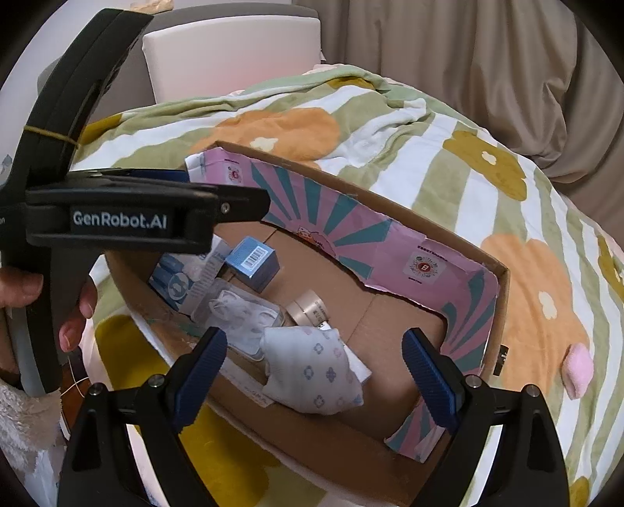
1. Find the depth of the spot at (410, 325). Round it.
21 centimeters
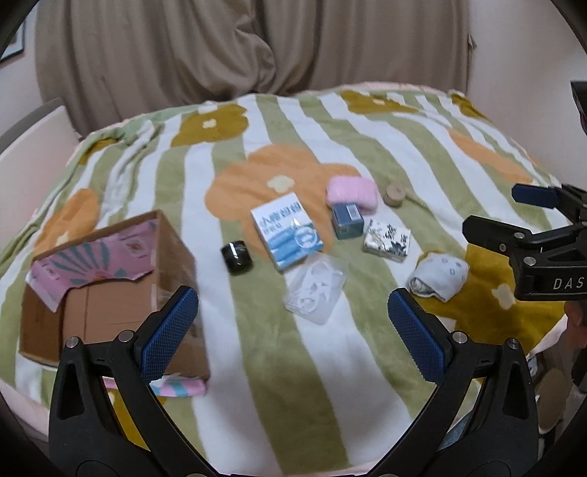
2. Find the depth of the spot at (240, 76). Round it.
72 centimeters
